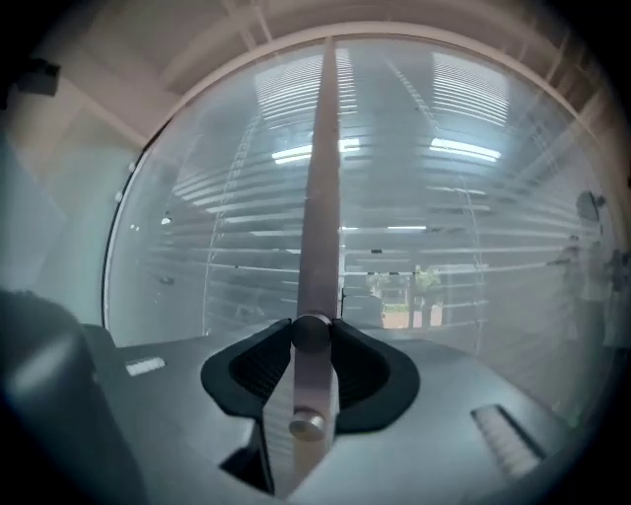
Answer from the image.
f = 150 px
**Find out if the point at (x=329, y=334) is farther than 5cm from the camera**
Yes

